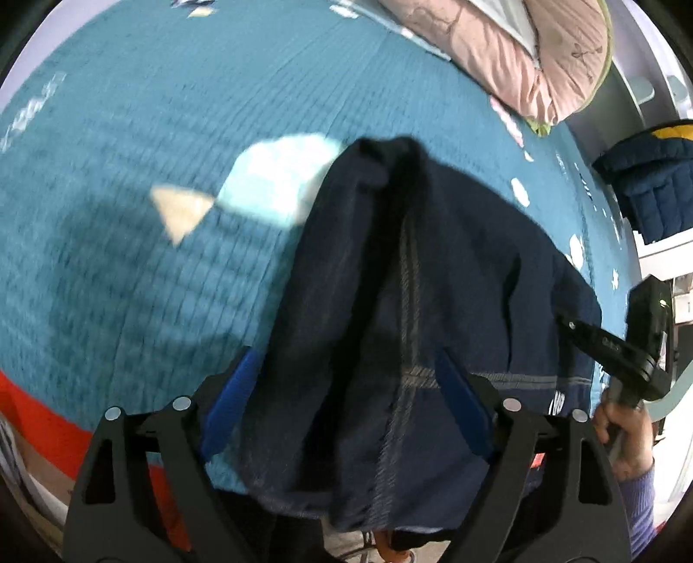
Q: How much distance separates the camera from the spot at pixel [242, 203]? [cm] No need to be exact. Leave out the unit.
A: 13
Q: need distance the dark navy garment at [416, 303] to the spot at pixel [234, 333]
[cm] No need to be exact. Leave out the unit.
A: 9
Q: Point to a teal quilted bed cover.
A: [173, 130]
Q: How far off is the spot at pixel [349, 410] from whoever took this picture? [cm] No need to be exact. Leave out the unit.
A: 12
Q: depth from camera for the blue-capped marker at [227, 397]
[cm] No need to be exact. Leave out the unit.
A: Can't see any blue-capped marker.
